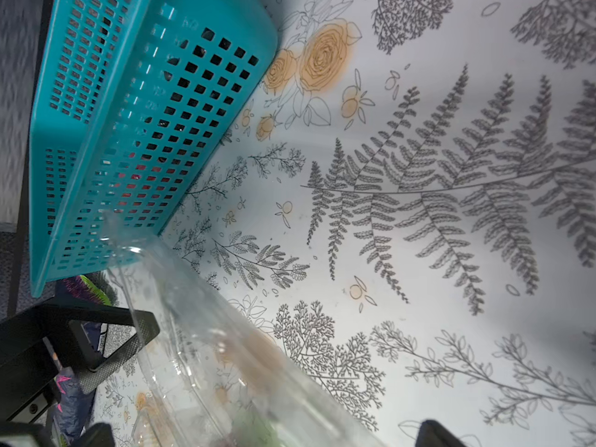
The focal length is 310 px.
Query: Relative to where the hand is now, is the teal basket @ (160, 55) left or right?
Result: left
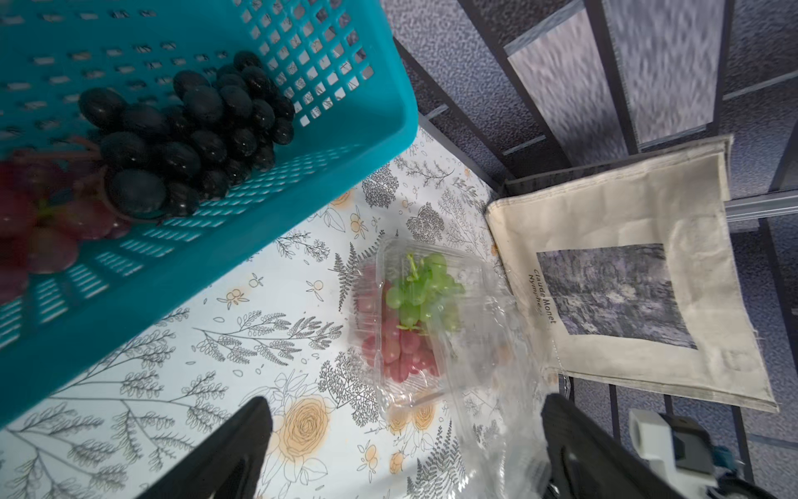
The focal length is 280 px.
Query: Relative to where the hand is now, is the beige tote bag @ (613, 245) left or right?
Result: right
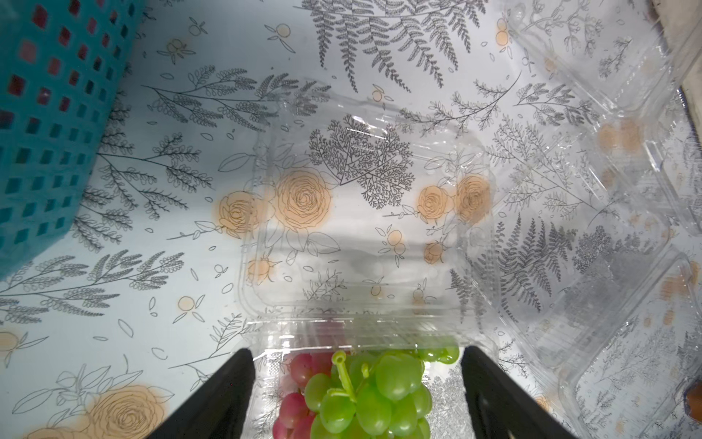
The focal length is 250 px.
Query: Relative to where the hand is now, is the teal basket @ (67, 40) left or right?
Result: left
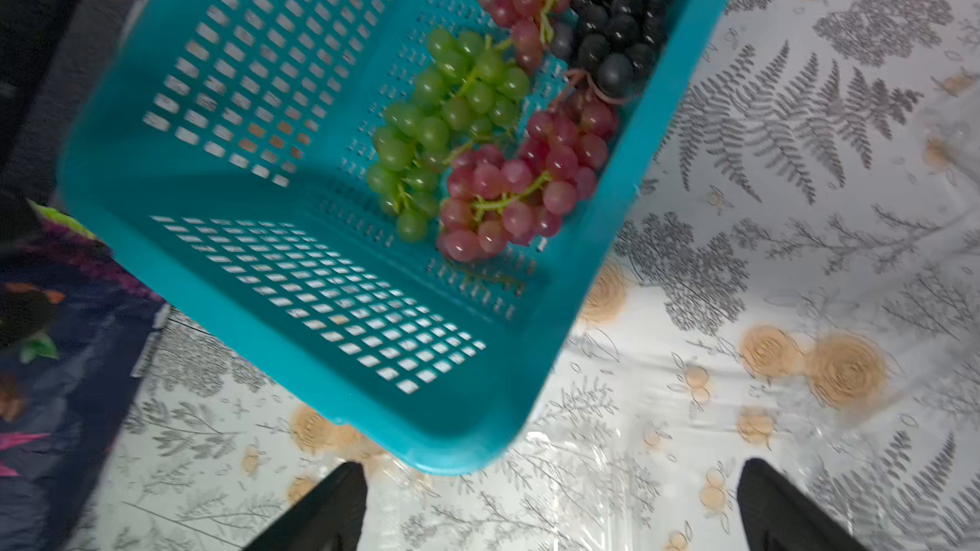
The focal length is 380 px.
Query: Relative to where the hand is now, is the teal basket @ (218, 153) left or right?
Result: left
